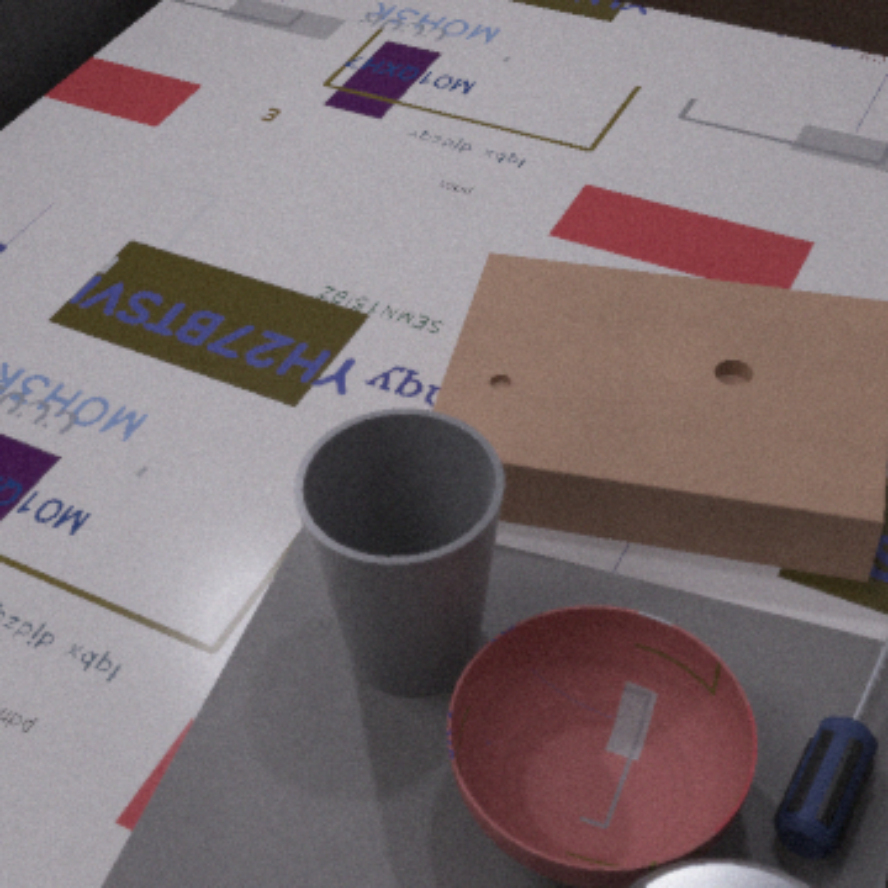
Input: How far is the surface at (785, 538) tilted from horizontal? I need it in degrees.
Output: 90°
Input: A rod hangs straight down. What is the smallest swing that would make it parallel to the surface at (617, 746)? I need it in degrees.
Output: 88°
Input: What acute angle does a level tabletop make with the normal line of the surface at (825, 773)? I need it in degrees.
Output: 82°
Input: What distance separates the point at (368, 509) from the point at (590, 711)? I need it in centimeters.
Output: 11 centimetres
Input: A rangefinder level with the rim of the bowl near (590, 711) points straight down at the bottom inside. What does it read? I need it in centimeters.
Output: 4 centimetres
